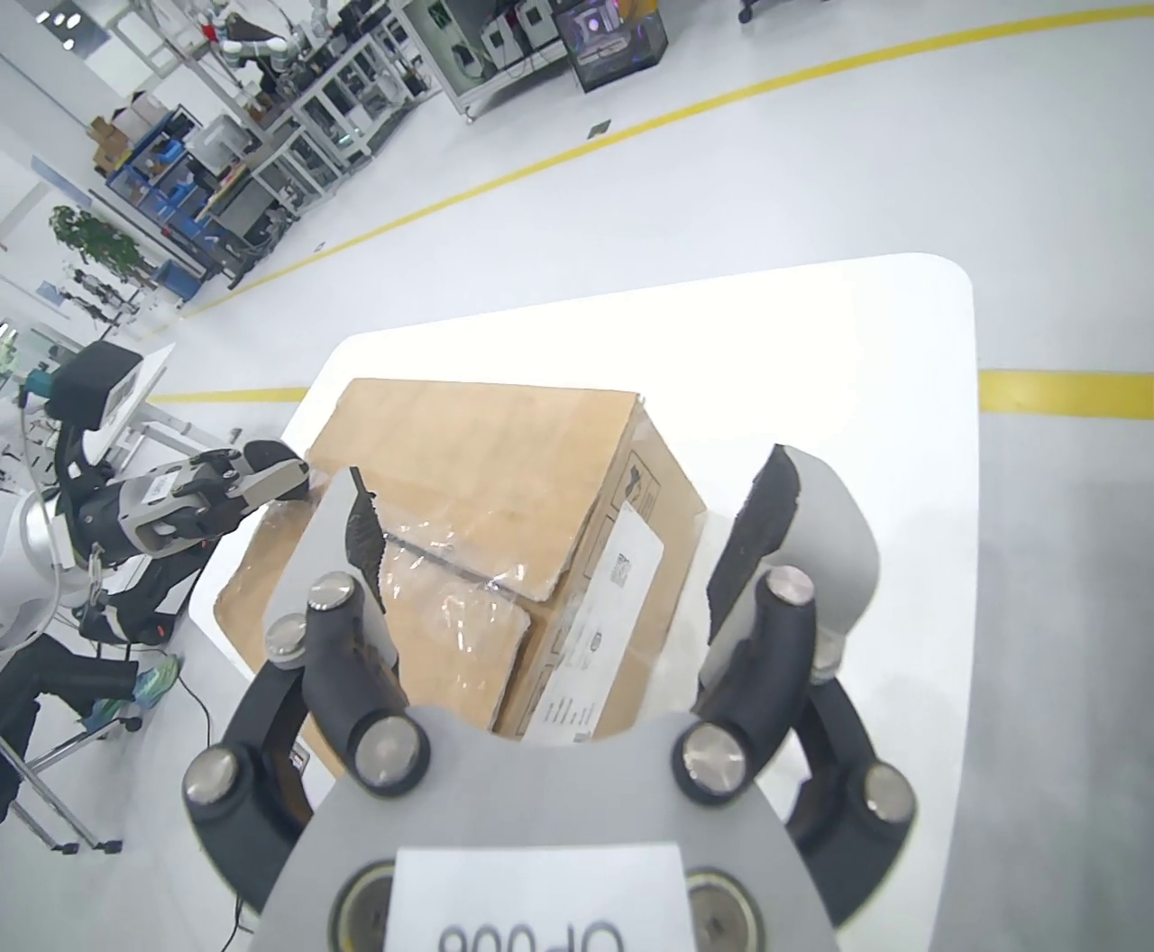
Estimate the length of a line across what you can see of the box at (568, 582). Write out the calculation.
Physical size ~ 26.3 cm
Opposite edges: (440, 382), (642, 697)
Size in the image = sqrt((642 - 440)**2 + (697 - 382)**2) = 374 px
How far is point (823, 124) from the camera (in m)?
1.364
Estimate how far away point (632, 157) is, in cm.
185.0
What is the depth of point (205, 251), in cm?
447.7
